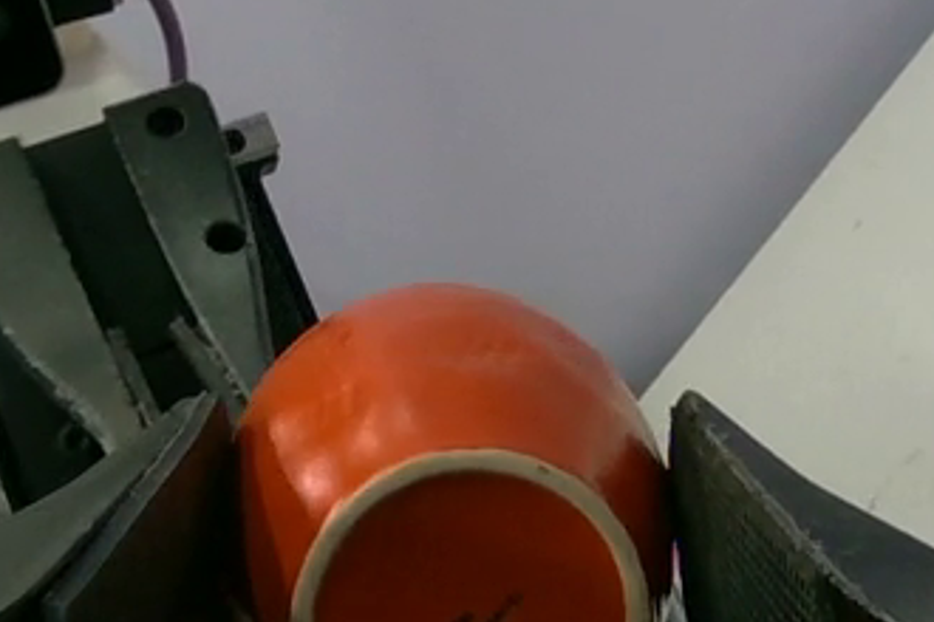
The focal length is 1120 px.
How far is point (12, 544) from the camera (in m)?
0.091
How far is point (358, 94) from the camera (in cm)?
75.9
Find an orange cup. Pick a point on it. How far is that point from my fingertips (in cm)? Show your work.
Where the fingertips would meet: pixel (445, 394), depth ≈ 14.9 cm
Orange cup: pixel (454, 476), depth ≈ 12.0 cm
Ahead = object depth - fingertip depth = 12.0 - 14.9 = -2.9 cm
Right of the fingertips ≈ 0.1 cm
Down from the fingertips ≈ 0.5 cm
Straight-line distance = sqrt(ahead^2 + right^2 + down^2) = sqrt((-2.9)^2 + 0.1^2 + 0.5^2) = 2.9 cm
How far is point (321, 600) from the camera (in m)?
0.119
